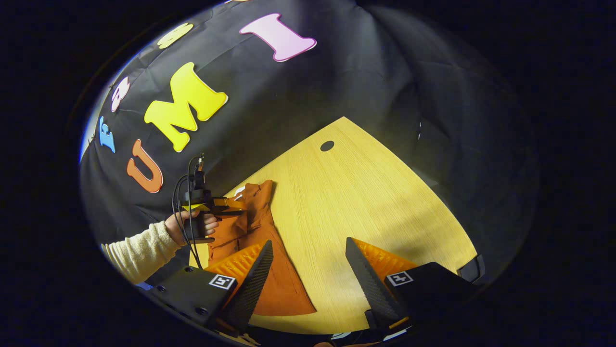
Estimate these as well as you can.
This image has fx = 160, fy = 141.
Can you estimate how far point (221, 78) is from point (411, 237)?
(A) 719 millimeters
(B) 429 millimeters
A
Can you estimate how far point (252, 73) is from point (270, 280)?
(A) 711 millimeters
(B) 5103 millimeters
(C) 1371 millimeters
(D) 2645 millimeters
A
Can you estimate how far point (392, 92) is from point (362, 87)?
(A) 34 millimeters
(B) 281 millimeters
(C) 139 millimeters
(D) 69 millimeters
C
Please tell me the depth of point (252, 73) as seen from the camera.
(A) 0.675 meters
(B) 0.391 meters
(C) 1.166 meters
B
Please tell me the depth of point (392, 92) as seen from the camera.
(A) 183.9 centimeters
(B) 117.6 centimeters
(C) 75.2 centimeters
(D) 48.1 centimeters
D
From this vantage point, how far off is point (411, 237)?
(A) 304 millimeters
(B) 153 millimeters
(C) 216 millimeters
C
